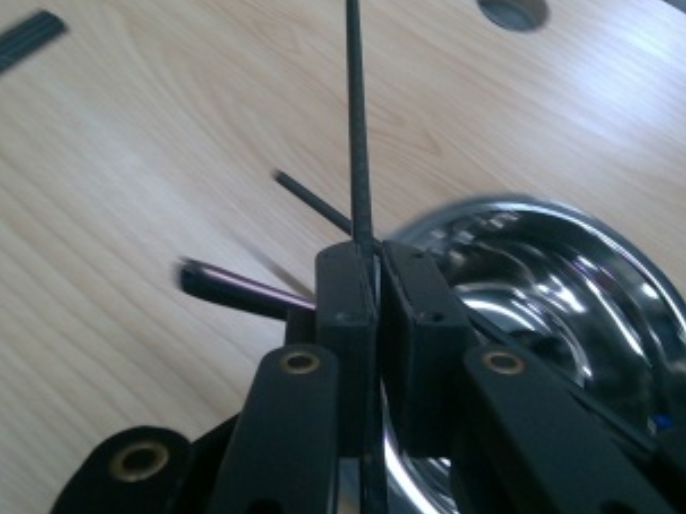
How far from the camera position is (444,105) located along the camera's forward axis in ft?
0.921

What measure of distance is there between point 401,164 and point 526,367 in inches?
7.85

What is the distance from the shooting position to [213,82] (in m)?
0.263

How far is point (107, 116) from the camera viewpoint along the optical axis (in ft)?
0.803

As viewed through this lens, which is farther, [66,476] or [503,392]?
[66,476]

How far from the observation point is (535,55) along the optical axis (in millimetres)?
307

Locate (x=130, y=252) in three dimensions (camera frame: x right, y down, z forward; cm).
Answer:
(-9.7, -0.2, 21.9)

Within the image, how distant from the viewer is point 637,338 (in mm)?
204

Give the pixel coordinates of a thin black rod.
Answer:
[352, 109]

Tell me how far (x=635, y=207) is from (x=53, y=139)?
30.6 cm

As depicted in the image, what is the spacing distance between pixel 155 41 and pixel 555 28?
24.9cm

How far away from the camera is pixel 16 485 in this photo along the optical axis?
0.179 meters

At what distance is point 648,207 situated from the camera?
0.274m

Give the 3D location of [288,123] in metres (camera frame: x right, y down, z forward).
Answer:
(-0.029, -0.071, 0.259)

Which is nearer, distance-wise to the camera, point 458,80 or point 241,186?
point 241,186

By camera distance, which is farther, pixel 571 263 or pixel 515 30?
pixel 515 30

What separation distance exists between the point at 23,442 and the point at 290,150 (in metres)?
0.173

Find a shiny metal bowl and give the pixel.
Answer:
[594, 290]

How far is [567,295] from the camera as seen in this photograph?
0.216 m
